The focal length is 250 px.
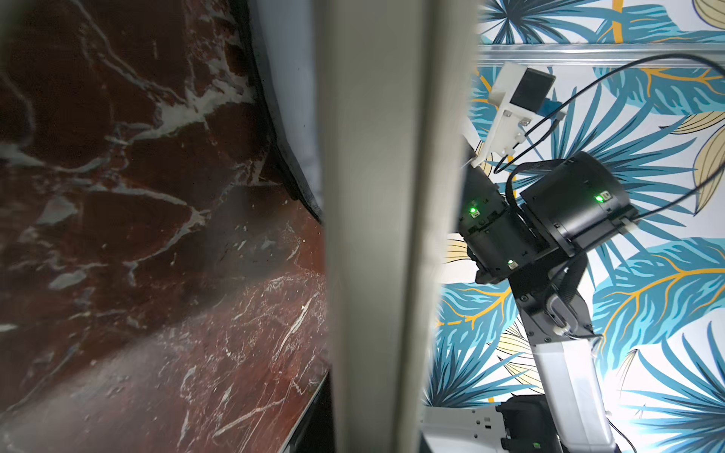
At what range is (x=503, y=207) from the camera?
0.889 feet

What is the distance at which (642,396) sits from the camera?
61.5 centimetres

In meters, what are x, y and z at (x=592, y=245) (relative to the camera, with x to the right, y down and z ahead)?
(0.217, 0.017, 0.238)

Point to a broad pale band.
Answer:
(392, 236)

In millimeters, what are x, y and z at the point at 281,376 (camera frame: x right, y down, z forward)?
(-110, 192, 346)

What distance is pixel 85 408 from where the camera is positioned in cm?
13.6

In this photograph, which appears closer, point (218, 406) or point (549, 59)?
point (218, 406)

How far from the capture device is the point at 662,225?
1.906ft

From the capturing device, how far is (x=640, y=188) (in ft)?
1.928

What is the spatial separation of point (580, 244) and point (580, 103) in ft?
1.851

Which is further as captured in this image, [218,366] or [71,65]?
[218,366]

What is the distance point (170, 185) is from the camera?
0.163m

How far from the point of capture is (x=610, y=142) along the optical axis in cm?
59.8

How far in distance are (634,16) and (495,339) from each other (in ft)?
2.500

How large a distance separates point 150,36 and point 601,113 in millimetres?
836

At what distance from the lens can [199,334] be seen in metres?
0.202

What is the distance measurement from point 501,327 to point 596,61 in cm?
64.1

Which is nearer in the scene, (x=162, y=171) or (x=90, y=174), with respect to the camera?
(x=90, y=174)
